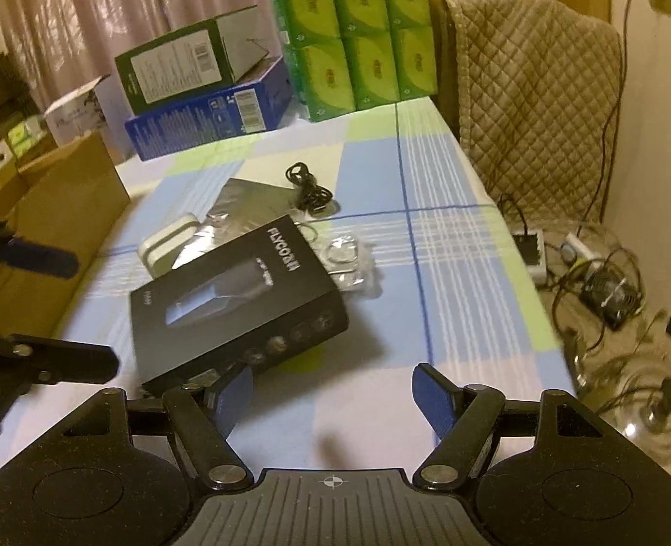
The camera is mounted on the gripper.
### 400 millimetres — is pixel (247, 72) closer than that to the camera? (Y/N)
N

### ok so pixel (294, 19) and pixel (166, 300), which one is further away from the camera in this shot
pixel (294, 19)

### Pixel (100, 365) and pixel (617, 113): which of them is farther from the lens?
pixel (617, 113)

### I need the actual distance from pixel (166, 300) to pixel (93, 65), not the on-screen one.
about 1852 millimetres

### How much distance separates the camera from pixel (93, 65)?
about 1267 millimetres

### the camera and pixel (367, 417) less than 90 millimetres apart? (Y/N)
N

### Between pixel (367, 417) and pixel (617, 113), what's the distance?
about 846 millimetres

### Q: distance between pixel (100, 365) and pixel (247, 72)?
about 606 millimetres

